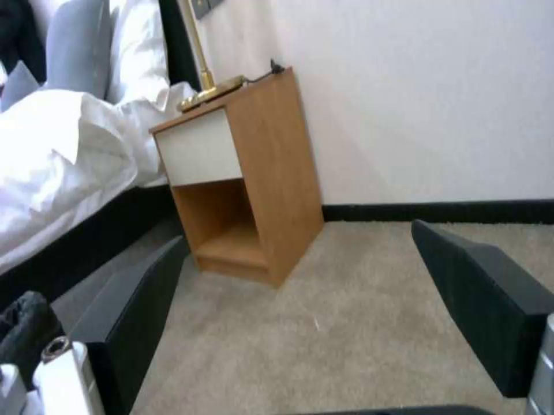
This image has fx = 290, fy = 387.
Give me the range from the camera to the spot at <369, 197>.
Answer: 93.3 centimetres
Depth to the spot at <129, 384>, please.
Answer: 8.2 centimetres
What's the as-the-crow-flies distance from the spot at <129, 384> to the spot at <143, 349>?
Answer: 1.0 centimetres
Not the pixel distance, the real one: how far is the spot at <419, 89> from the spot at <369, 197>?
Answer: 29.2 centimetres
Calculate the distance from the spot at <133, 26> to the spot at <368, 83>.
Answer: 90.4 centimetres
